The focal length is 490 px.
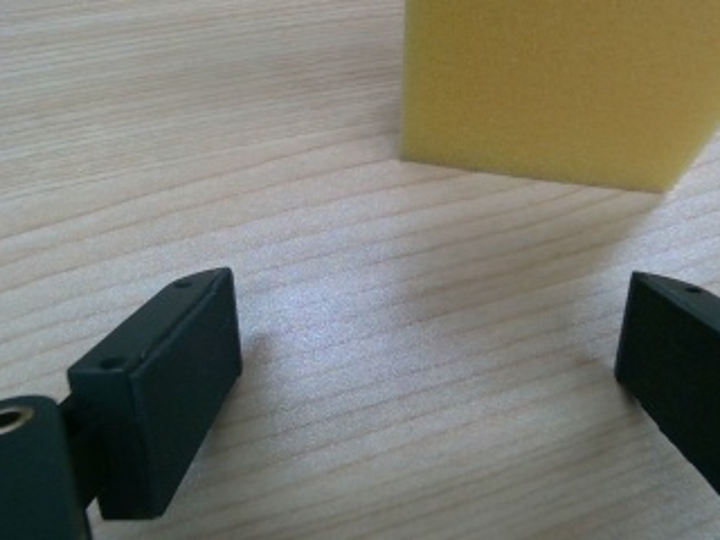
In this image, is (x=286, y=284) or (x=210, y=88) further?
(x=210, y=88)

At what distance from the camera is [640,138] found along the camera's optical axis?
0.11m

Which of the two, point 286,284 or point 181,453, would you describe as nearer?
point 181,453

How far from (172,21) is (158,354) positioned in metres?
0.14

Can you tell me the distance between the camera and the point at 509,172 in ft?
0.41

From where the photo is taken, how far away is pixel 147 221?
0.12 meters

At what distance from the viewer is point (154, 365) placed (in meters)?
0.07

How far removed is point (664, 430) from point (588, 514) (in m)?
0.02

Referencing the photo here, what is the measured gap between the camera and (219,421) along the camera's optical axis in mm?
101

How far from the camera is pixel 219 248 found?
119 millimetres

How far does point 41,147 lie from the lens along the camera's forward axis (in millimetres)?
136

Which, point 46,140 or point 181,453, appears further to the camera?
point 46,140

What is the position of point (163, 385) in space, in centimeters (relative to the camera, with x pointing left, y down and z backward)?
(2.6, 1.6, -6.7)

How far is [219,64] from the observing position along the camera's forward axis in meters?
0.15

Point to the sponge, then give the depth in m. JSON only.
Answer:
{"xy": [595, 93], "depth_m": 0.099}

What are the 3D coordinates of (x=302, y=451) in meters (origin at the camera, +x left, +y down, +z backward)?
(0.011, 0.036, -0.097)

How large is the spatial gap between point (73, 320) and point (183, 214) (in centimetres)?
3.4

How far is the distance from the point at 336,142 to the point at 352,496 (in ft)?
0.29
